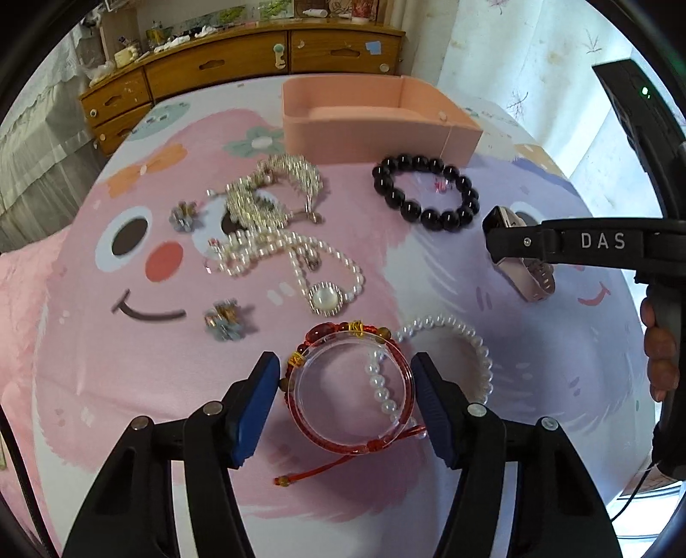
Prompt: What's the distance to the point at 368,80 from the camera position (centimetres)?
Response: 23.4 cm

Prompt: how far is it the point at 460,79 to the point at 435,285
[centimetres]
Response: 52.6 cm

Prompt: What is the true 3D distance from the point at 368,80 to the point at 350,414 (centimetres)?
Response: 32.8 cm

